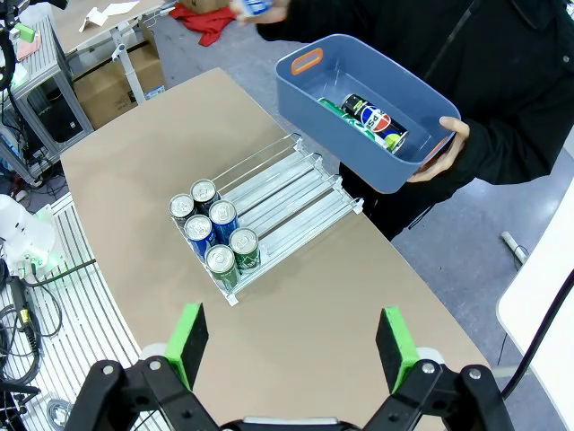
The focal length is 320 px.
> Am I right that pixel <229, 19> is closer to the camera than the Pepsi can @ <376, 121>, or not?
No.
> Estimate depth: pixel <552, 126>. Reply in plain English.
44.1 centimetres.
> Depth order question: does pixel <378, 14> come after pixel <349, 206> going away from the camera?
No.
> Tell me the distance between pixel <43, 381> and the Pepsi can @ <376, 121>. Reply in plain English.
approx 105.6 centimetres
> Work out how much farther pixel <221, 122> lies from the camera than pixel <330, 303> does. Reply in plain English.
The gap is 20.2 centimetres.
